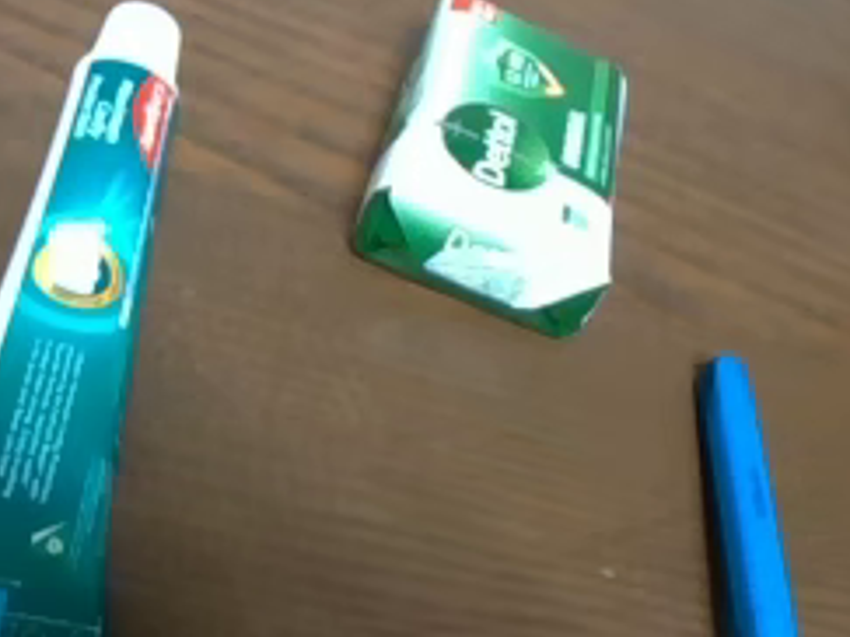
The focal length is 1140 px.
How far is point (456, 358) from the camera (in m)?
0.261
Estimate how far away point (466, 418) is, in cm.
25.1
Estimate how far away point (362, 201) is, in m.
0.276
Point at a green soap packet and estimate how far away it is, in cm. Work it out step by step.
Position in the image: (484, 222)
Opposite edges: (392, 116), (609, 205)
Size in pixels = √((609 - 392)² + (205 - 116)²) = 235 px
Real size ≈ 5.5 cm
Depth = focal length × real size / size in pixels = 1140 × 5.5 / 235 = 26.7 cm
